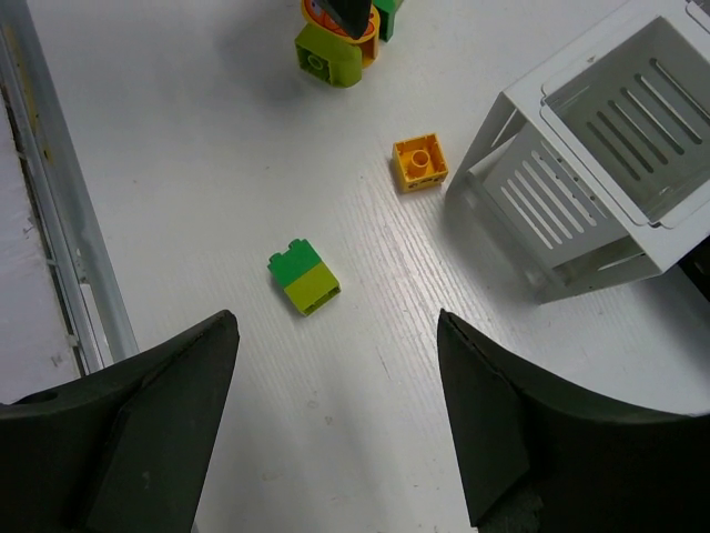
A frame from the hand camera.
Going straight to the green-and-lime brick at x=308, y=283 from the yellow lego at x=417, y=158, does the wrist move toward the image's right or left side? Left.
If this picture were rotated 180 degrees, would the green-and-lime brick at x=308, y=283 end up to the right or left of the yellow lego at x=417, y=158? Right.
